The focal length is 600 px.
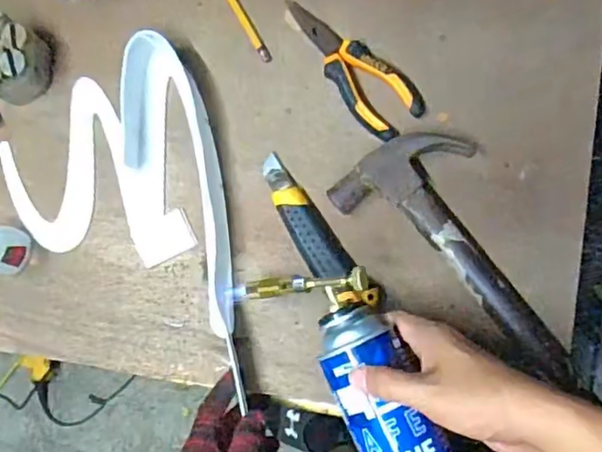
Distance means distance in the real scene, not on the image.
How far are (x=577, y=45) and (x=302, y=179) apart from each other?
10.45 inches

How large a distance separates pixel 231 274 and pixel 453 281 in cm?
20.0

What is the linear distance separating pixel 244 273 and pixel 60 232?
0.617 ft

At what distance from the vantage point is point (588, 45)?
53.9cm

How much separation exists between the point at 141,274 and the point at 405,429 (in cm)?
28.4

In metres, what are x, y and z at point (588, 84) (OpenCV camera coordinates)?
(0.249, -0.123, 0.538)

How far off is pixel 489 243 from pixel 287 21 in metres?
0.279

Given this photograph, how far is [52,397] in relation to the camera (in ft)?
4.321

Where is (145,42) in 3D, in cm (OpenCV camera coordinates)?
(-14.2, -16.6, 54.7)

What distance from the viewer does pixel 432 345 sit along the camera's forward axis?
43.8 cm

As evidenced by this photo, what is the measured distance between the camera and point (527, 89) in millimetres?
543

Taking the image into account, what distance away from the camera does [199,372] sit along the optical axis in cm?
55.0

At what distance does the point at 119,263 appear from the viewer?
57.1cm

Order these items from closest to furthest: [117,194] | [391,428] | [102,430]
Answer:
[391,428]
[117,194]
[102,430]

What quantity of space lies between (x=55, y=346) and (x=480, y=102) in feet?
1.501

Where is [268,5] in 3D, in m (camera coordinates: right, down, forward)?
(-0.031, -0.209, 0.580)

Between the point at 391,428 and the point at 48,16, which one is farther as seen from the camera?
the point at 48,16

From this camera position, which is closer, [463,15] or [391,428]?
[391,428]

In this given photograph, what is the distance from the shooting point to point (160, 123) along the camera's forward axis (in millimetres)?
572

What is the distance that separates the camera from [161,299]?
56.2cm

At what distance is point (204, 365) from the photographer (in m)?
0.549

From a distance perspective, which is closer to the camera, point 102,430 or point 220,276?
point 220,276

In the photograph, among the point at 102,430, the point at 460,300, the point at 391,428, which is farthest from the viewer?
the point at 102,430
